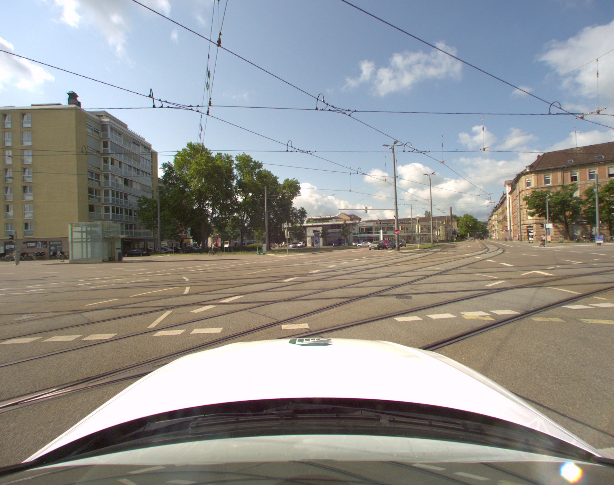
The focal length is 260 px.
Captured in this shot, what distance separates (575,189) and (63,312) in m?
70.5

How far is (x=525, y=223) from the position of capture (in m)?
58.9

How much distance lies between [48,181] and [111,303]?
47.8 meters

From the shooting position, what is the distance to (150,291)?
914 centimetres

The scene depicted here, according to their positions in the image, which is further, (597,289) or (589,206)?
(589,206)

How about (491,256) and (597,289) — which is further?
(491,256)

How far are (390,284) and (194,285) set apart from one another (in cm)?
749

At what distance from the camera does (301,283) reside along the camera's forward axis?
9657 mm

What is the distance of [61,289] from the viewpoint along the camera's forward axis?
1076 centimetres

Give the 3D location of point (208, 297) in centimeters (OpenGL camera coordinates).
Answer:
(-295, -163, -781)

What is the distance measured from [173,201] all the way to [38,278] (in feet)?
101

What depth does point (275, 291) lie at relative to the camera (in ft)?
27.0

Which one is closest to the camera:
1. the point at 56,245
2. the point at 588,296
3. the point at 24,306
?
the point at 588,296

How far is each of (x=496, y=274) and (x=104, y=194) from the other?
54.4m

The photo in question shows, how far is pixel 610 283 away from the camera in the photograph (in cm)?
776

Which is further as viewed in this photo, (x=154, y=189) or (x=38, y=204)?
(x=154, y=189)

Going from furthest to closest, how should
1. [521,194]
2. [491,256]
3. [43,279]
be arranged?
[521,194]
[491,256]
[43,279]

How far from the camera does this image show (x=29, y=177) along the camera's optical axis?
3993 cm

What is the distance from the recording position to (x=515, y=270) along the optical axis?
1103cm

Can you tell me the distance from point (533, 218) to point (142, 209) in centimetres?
7862

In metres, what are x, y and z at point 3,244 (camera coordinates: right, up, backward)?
(-46.36, -0.31, -39.72)

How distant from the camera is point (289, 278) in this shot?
1136 cm

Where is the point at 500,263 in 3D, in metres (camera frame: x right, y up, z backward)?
(10.71, -1.13, -14.48)
